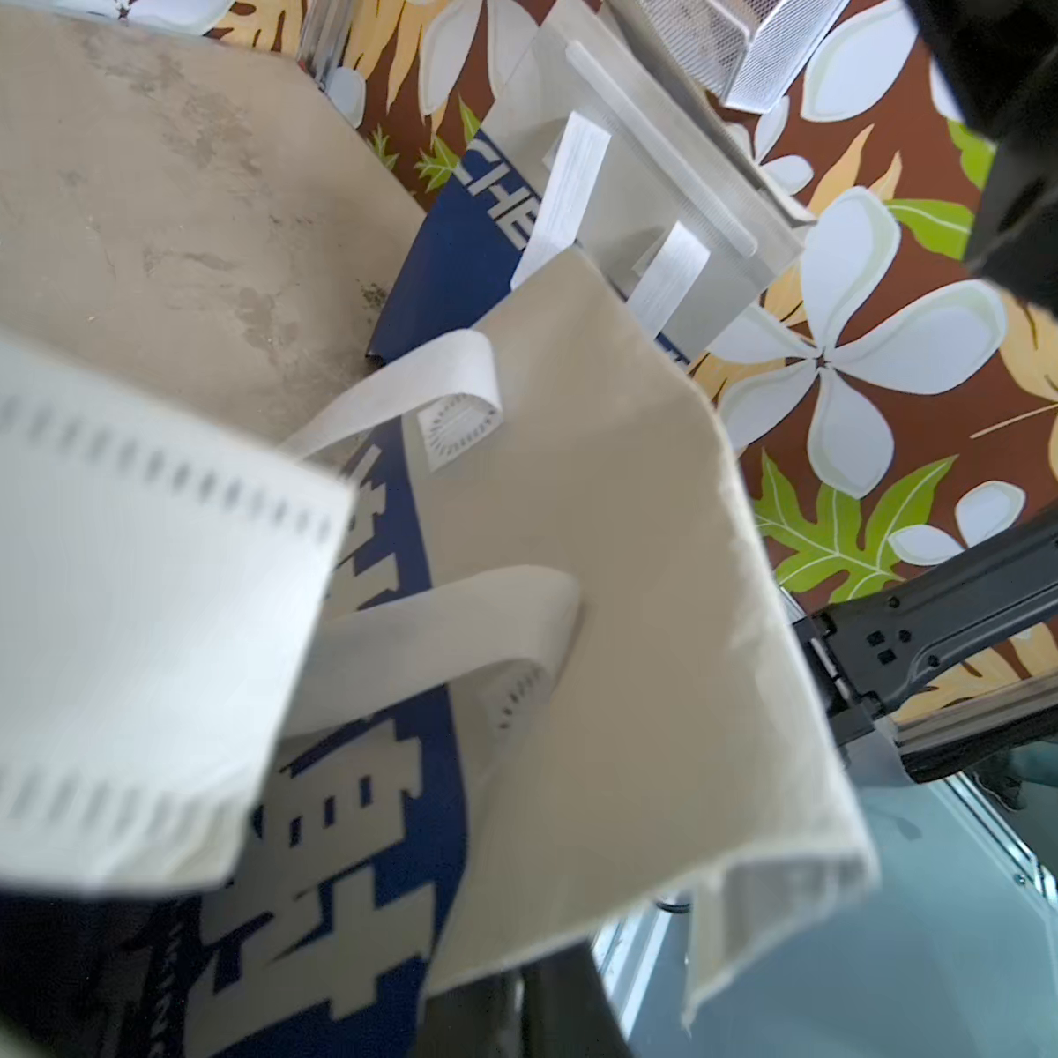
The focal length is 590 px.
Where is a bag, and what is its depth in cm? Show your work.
Location: (591, 163)
Opposite edges: (457, 166), (722, 328)
Size in pixels = sqrt((722 - 457)^2 + (328 - 166)^2) = 311 px
Real size ≈ 19.6 cm
Distance = focal length * real size / size in pixels = 590 * 19.6 / 311 = 37.2 cm
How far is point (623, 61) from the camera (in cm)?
33.0
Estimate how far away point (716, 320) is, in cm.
35.7
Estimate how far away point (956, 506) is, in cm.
56.1
